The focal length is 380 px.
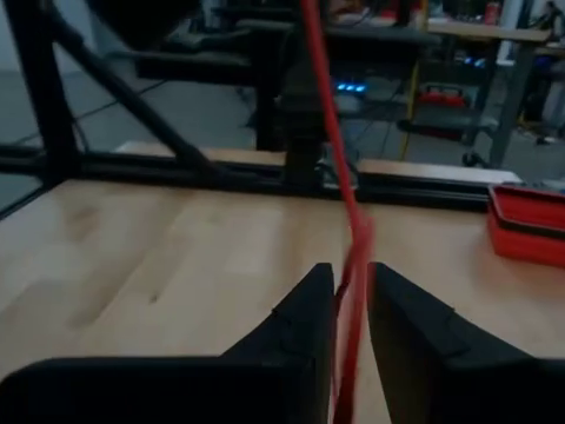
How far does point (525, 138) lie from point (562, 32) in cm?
107.6

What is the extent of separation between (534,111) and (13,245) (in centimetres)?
410.1

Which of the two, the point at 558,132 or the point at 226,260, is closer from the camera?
the point at 226,260

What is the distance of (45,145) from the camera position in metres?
0.572

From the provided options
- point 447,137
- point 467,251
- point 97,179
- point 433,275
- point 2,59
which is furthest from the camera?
point 2,59

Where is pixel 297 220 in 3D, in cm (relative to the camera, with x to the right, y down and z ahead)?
(2.0, 1.2, 49.9)

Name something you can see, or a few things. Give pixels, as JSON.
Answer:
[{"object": "wire", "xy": [360, 247]}]

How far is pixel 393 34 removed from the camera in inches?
32.97

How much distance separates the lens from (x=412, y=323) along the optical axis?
0.065 metres

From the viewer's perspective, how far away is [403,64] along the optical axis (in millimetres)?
865

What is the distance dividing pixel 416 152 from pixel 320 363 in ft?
9.771

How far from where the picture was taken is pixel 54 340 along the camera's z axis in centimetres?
32.2

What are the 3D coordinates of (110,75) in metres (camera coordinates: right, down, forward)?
(-0.230, -0.183, 0.531)

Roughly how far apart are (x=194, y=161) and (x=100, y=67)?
17.1 centimetres

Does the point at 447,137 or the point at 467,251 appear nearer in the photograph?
the point at 467,251

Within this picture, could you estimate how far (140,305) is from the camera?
1.179 feet

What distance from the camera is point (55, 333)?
33.0 centimetres

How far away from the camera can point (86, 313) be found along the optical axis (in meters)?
0.350
